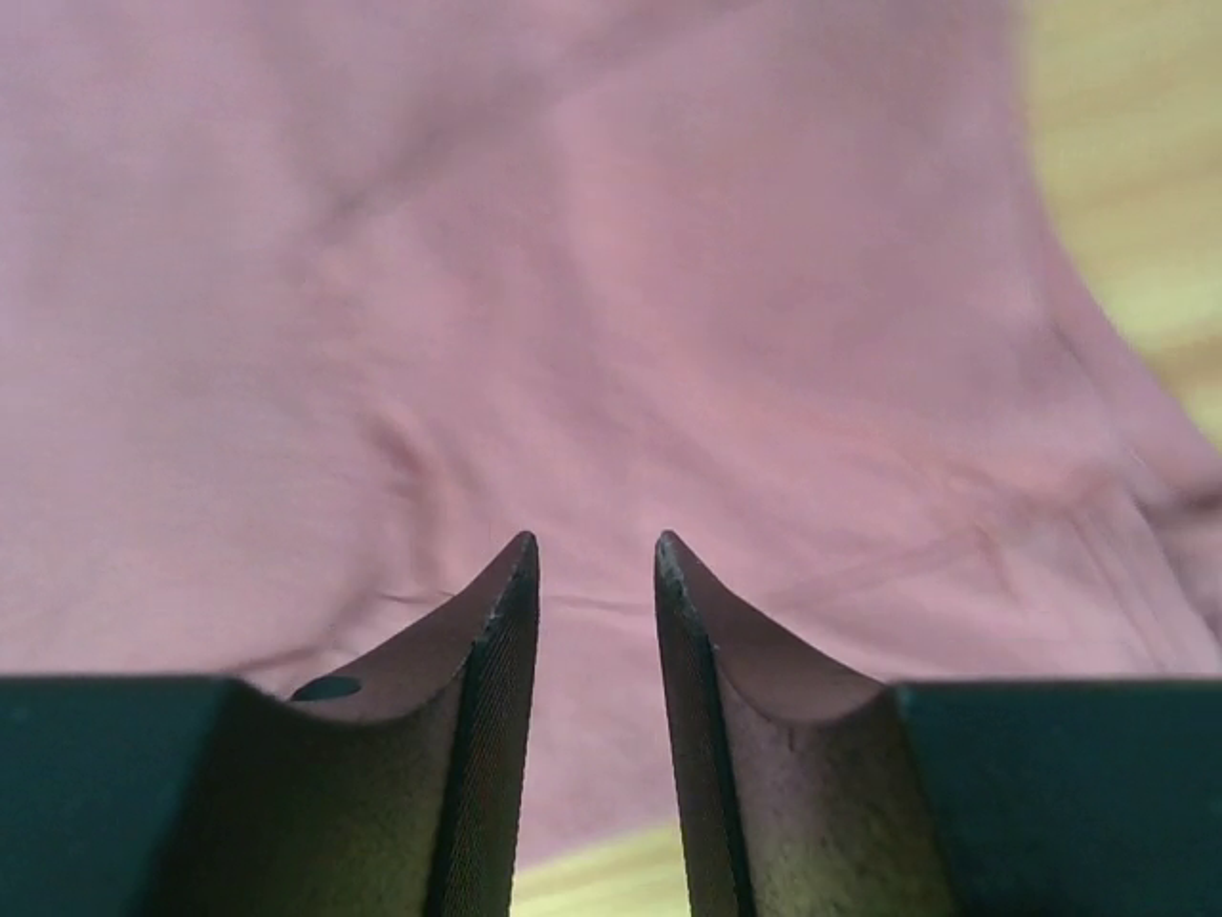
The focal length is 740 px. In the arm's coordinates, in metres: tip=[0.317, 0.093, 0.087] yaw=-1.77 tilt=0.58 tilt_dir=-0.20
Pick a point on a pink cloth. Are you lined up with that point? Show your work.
Pink cloth: pixel (384, 285)
Spot straight below the gripper: (599, 456)
Offset right in the picture ≈ -0.059 m
Offset up in the picture ≈ 0.049 m
Picture right, in the arm's axes = (cos(yaw), sin(yaw)) = (cos(-1.77), sin(-1.77)) = (-0.198, -0.980)
Picture up, in the arm's axes = (-sin(yaw), cos(yaw)) = (0.980, -0.198)
Move = offset right × picture right + offset up × picture up = -0.059 × (-0.198, -0.980) + 0.049 × (0.980, -0.198) = (0.060, 0.048) m
Goal = tip + move = (0.317, 0.093) + (0.060, 0.048) = (0.377, 0.141) m
Distance to move = √(0.060² + 0.048²) = 0.077 m
Lined up (within 0.02 m)? 0.077 ≥ 0.02, so no
